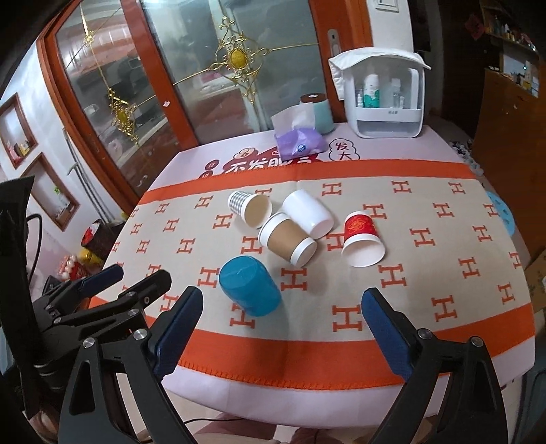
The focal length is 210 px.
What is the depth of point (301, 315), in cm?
32.4
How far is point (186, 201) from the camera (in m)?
0.597
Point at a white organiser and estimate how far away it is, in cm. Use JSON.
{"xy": [349, 67], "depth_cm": 41.5}
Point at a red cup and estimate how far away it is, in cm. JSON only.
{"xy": [370, 250], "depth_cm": 34.1}
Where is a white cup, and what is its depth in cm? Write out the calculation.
Position in the image: (300, 205)
Edges: (289, 195), (329, 232)
Apparent size = √((329 − 289)² + (232 − 195)²) = 54 px
Physical size ≈ 10.7 cm
Distance = focal length × physical size / apparent size = 210 × 10.7 / 54 = 41.6 cm
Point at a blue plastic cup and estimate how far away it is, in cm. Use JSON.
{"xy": [247, 282], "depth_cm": 26.7}
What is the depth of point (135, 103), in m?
0.771
